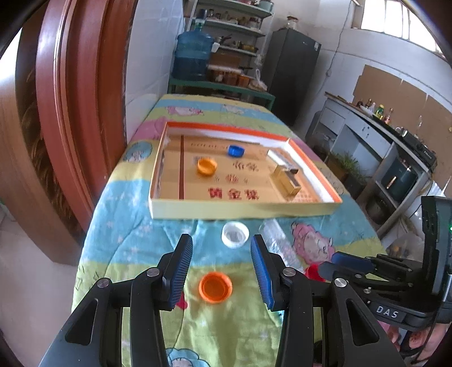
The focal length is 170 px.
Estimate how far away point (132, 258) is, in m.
0.152
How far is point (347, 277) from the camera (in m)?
0.123
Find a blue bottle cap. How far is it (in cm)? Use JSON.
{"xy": [234, 150], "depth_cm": 31.5}
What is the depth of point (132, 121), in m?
0.318
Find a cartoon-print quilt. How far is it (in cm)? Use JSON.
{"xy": [237, 333], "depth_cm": 12.1}
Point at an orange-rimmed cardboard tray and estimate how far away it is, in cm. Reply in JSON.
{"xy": [240, 189], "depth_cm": 26.3}
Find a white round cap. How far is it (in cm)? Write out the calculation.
Pixel: (234, 233)
Opposite edges: (221, 235), (249, 235)
Size in the image = 249 - 221 = 28 px
True size ≈ 3.2 cm
Depth = focal length · true size / size in the image = 170 · 3.2 / 28 = 19.4 cm
